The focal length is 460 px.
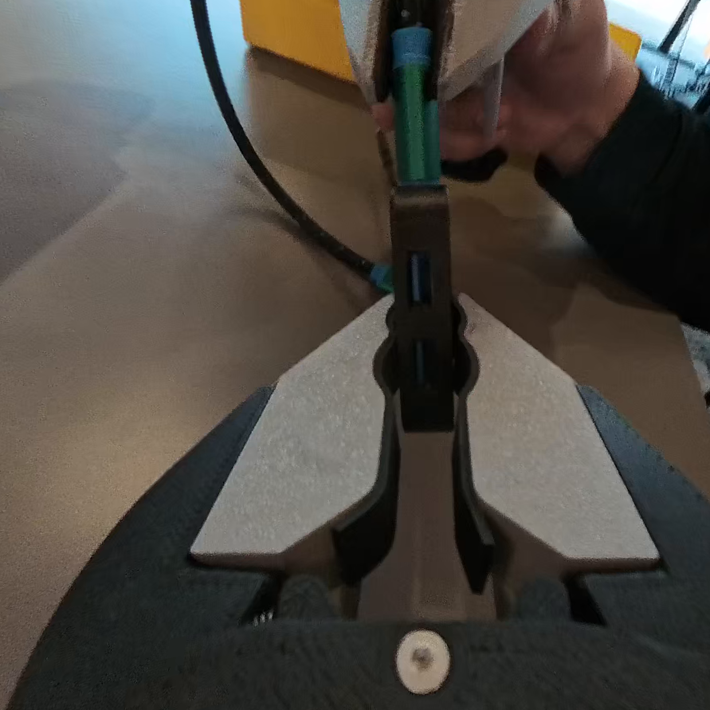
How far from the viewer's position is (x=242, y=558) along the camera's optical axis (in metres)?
0.068

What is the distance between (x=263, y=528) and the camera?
0.234 ft

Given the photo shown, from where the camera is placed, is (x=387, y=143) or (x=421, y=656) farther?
(x=387, y=143)

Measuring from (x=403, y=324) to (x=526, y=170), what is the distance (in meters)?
0.297

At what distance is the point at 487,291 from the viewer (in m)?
0.257

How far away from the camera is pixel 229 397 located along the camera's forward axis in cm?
19.8

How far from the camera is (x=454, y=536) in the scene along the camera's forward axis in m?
0.175

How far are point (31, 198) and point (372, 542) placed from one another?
0.813 ft

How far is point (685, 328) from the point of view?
140.5cm

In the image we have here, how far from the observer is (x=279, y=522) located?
0.236 ft

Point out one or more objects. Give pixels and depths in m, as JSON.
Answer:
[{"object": "green plug", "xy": [415, 114], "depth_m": 0.102}, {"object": "switch", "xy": [420, 313], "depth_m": 0.108}]

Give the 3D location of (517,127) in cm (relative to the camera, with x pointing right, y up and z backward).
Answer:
(8.4, 11.6, -22.1)

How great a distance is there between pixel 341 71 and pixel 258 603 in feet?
1.262

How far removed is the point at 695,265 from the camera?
25.1 centimetres

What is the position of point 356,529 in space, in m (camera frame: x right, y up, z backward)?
(0.001, -0.026, -0.071)
